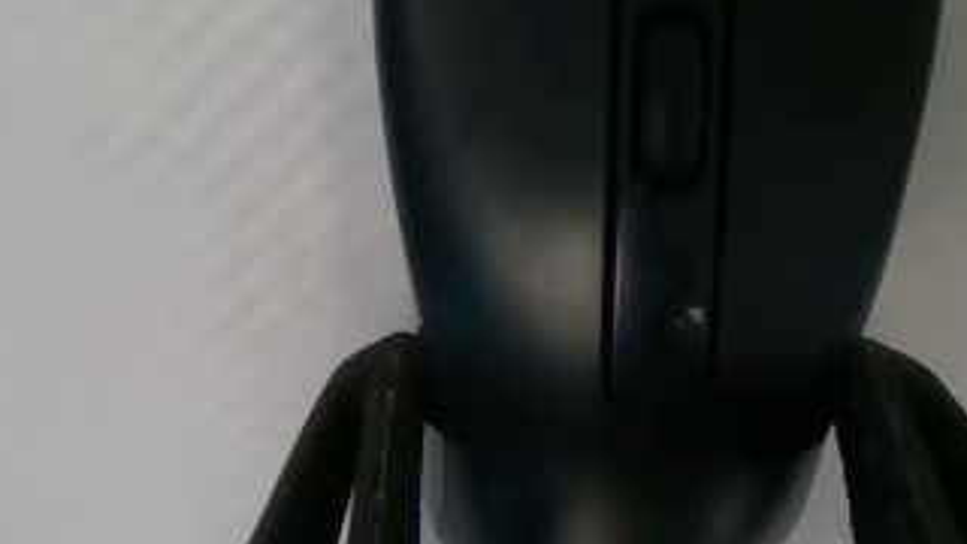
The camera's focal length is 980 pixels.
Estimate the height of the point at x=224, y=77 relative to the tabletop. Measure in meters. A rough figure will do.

Its height is 0.00 metres.

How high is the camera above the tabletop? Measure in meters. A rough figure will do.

The camera is at 0.13 metres.

